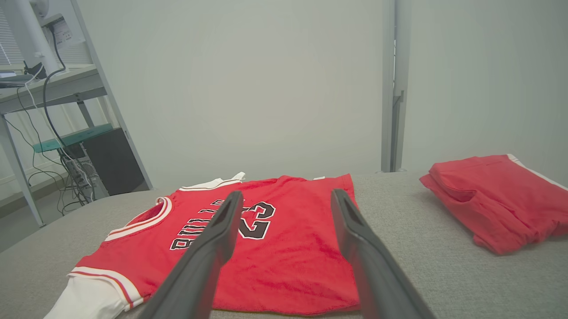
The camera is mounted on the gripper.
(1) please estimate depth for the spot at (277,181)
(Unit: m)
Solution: That's 0.473 m.
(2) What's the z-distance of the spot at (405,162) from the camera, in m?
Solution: That's 0.736 m.
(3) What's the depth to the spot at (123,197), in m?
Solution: It's roughly 0.583 m from the lens.
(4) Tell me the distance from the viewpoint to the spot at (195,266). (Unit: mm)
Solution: It's 68 mm away.
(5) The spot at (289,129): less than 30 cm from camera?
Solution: No.
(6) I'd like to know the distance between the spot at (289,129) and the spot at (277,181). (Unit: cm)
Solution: approx 32.7 cm
